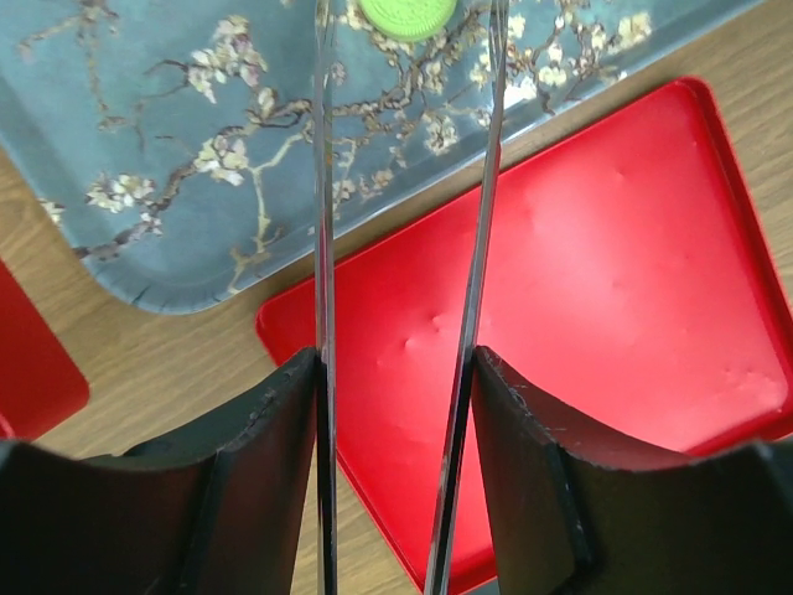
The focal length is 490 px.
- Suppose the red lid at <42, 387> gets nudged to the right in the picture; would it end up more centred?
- Yes.
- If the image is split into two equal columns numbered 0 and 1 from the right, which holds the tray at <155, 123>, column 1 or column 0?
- Column 1.
